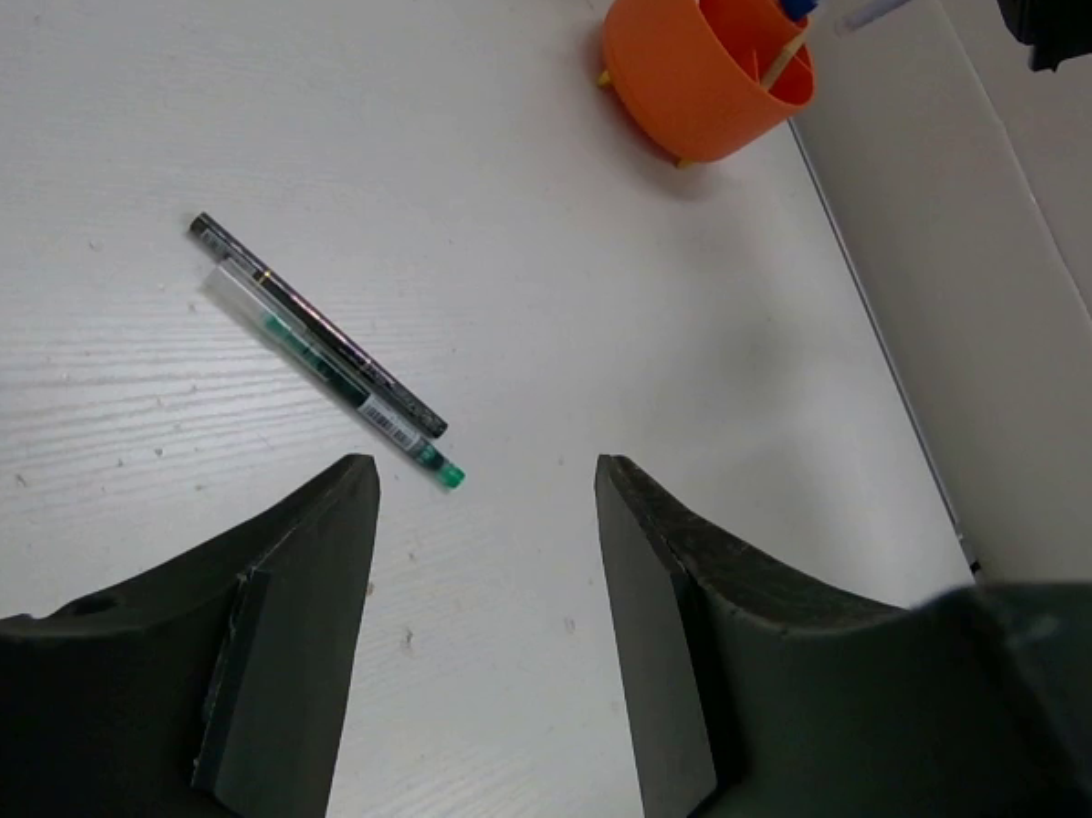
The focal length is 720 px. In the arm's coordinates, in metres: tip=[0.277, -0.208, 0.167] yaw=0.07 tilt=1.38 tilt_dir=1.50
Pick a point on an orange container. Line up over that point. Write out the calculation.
Orange container: at (693, 92)
Spot straight below the gripper: (251, 585)
Error right in the image ≈ 0.220 m
Error up in the image ≈ 0.335 m
Image right, in the arm's axes = (cos(yaw), sin(yaw)) = (cos(0.07), sin(0.07)) = (0.998, 0.070)
Image up, in the arm's axes = (-sin(yaw), cos(yaw)) = (-0.070, 0.998)
Move = error right × image right + error up × image up = 0.220 × (0.998, 0.070) + 0.335 × (-0.070, 0.998) = (0.196, 0.350) m
Goal = tip + move = (0.277, -0.208) + (0.196, 0.350) = (0.473, 0.142) m
Distance to move = √(0.196² + 0.350²) = 0.401 m
Lined up before moving (within 0.02 m)? 0.401 ≥ 0.02, so no
